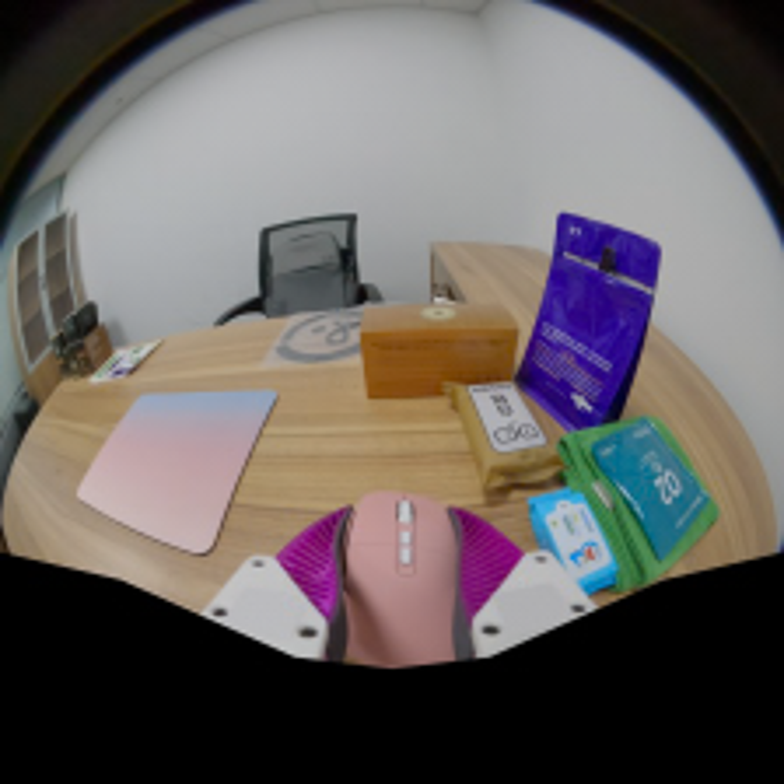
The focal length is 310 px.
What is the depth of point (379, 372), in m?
0.30
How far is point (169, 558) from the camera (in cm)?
16.2
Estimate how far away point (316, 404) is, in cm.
31.6
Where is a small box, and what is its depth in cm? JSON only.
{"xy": [407, 348], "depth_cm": 28.4}
